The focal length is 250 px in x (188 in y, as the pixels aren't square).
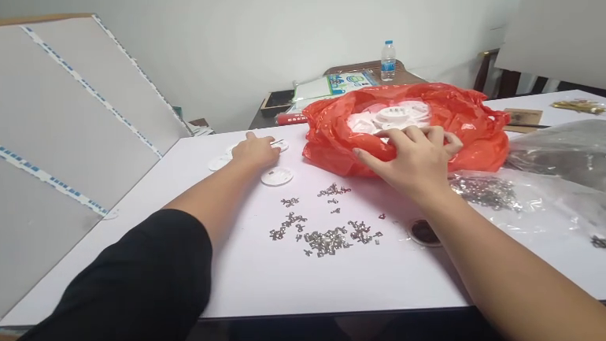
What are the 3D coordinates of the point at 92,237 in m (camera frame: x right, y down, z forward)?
(-0.411, 0.171, 0.519)

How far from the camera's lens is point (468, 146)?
1.307ft

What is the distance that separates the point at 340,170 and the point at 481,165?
0.238 metres

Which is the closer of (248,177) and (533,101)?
(248,177)

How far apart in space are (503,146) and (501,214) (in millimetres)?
156

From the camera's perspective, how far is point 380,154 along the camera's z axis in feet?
1.136

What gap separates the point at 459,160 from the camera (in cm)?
40.5

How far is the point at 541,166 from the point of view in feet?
1.353

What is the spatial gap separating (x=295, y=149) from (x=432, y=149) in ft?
1.195

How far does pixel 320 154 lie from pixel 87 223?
49.9cm

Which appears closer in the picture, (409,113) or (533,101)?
(409,113)

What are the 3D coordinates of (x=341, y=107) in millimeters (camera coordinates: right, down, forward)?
(77, -167, 470)

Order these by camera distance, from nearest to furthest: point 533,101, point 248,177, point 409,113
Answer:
1. point 248,177
2. point 409,113
3. point 533,101

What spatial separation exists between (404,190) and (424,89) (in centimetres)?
45.8

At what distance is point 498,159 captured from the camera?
1.378 feet

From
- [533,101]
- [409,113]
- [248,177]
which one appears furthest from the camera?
[533,101]

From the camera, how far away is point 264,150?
49.9cm

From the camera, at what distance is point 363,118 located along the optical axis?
570mm

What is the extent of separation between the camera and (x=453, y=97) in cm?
52.9

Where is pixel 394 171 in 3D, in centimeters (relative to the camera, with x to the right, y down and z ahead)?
(12.1, 0.0, 32.7)

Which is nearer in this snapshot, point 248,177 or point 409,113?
point 248,177

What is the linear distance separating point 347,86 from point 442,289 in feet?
3.371

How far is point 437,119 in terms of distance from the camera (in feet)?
1.484
